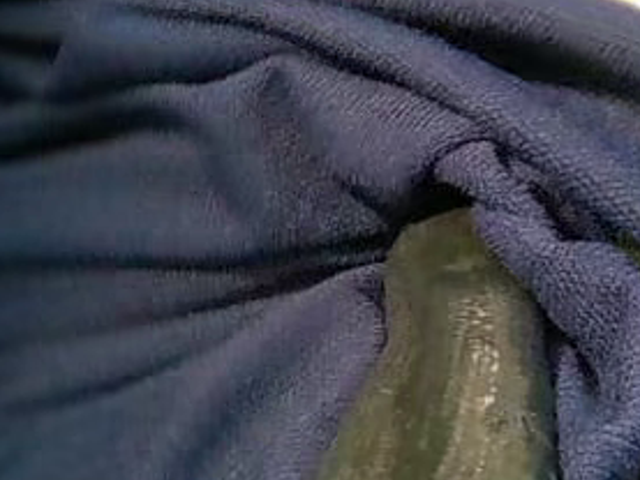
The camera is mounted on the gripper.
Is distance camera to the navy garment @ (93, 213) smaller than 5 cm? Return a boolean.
false
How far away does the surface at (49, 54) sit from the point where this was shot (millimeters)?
about 132 mm
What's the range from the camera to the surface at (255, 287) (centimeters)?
about 11 cm
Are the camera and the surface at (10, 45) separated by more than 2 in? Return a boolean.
true
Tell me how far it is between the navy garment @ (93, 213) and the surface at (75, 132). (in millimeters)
about 12 mm
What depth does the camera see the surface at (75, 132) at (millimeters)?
about 130 mm
